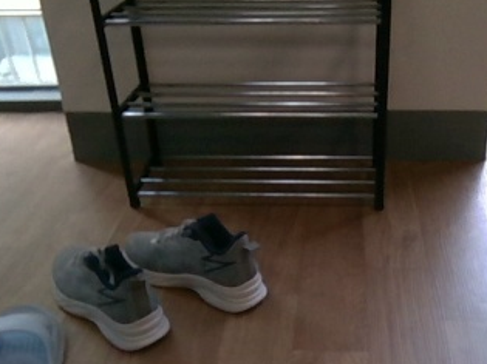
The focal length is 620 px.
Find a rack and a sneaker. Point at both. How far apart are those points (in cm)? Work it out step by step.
Rack: pixel (283, 176), depth ≈ 137.4 cm
Sneaker: pixel (197, 256), depth ≈ 94.3 cm
Gap across the image ≈ 20.8 cm
Depth gap = 137.4 - 94.3 = 43.1 cm
Distance = √(gap across the image² + depth gap²) = √(20.8² + 43.1²) = 47.9 cm
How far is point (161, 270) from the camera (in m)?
0.979
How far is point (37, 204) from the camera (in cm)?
126.4
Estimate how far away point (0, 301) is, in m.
0.986
